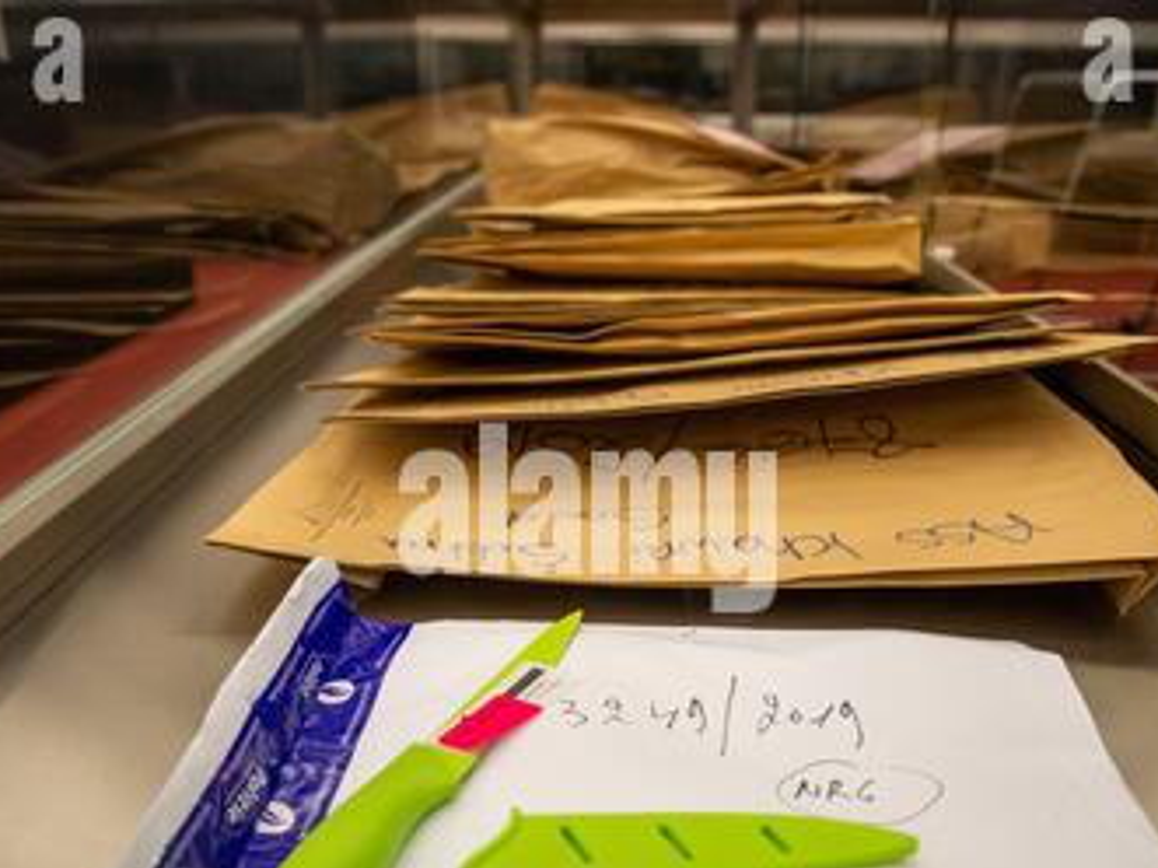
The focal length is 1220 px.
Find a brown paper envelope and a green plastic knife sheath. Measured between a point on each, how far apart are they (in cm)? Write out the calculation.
Brown paper envelope: pixel (827, 491), depth ≈ 48.1 cm
Green plastic knife sheath: pixel (669, 852), depth ≈ 30.8 cm
Difference in the image plane ≈ 12.5 cm
Depth difference = 48.1 - 30.8 = 17.3 cm
Total distance = √(difference in the image plane² + depth difference²) = √(12.5² + 17.3²) = 21.3 cm
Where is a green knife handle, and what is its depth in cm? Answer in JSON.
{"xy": [334, 866], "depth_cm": 30.3}
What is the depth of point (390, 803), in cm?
32.8
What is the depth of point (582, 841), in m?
0.32
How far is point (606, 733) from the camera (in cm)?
36.9
